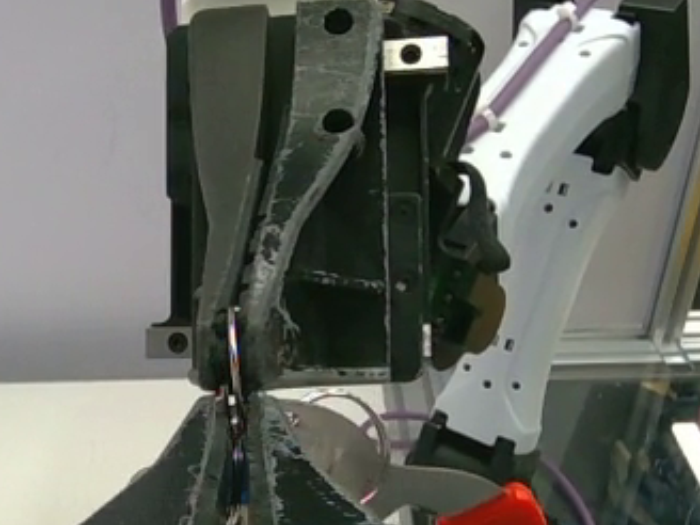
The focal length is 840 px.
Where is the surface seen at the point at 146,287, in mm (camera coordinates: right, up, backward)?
(-208, -25, -837)

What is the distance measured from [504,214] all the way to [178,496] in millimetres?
336

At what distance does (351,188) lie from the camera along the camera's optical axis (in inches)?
8.58

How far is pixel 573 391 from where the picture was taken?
845mm

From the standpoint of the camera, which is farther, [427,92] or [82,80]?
[82,80]

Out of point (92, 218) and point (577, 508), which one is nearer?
point (577, 508)

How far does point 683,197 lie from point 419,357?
0.68 meters

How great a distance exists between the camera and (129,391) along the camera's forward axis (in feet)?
2.70

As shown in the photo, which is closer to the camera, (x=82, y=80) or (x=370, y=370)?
(x=370, y=370)

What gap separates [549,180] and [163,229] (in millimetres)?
445

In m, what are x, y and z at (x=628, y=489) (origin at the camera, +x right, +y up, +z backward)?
(0.233, -0.193, -0.730)

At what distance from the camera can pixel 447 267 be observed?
1.129ft

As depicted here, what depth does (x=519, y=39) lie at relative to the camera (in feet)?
1.65

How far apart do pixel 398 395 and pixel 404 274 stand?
2.008 feet

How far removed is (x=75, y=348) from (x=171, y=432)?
0.577ft

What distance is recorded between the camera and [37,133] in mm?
745

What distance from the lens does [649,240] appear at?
0.86 meters

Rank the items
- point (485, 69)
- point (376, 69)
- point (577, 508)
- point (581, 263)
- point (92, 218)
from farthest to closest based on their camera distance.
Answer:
1. point (92, 218)
2. point (485, 69)
3. point (577, 508)
4. point (581, 263)
5. point (376, 69)

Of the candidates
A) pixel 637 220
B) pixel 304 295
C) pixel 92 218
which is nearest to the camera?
pixel 304 295

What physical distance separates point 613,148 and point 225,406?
44.1 cm

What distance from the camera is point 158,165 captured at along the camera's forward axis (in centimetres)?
76.6

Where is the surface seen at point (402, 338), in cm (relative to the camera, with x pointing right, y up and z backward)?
(1.3, -2.0, -21.8)

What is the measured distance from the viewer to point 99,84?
0.72m
